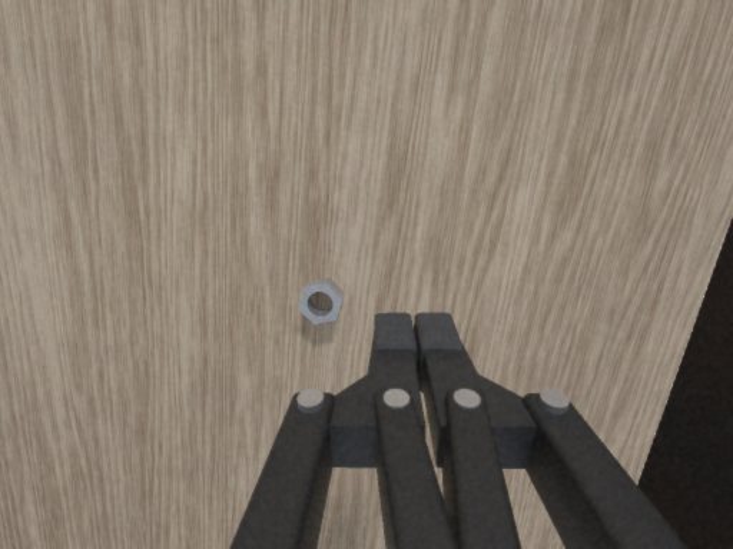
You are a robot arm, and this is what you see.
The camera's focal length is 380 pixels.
<question>Estimate the distance between the camera and the nut at (315, 310). (in cm)</question>
<answer>The camera sees the nut at (315, 310) at a depth of 19.0 cm.</answer>
<question>Please report the distance between the lens and the point at (543, 66). (in cm)</question>
<answer>Measured from the camera, the point at (543, 66) is 16.1 cm away.</answer>
<question>what depth is the point at (146, 369) at
(in cm)</question>
<answer>The estimated depth of the point at (146, 369) from the camera is 21.1 cm.</answer>
<question>Find how much deeper the point at (675, 498) is than the point at (259, 243) in this image. (in cm)</question>
<answer>Taking the point at (259, 243) as the reference, the point at (675, 498) is farther away by 38.8 cm.</answer>
<question>What's the distance from my viewpoint to the point at (351, 355) in cm?</question>
<answer>The point at (351, 355) appears at a camera distance of 20.1 cm.</answer>
<question>Distance of the point at (214, 226) from the lens in cm?</question>
<answer>The distance between the camera and the point at (214, 226) comes out to 18.7 cm.</answer>
<question>Is the separation between the point at (702, 335) and the camera under 20 cm?</question>
<answer>No.</answer>
<question>Distance between the point at (543, 66) and the nut at (315, 310) please
(in cm)</question>
<answer>Straight-line distance, the point at (543, 66) to the nut at (315, 310): 14.9 cm.</answer>
